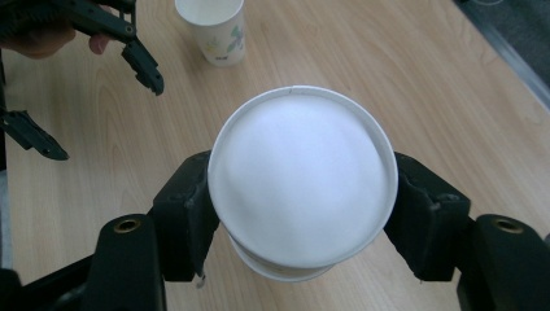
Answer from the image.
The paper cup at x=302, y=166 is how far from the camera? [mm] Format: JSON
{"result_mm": 79}
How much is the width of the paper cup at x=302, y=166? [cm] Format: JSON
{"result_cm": 5.3}
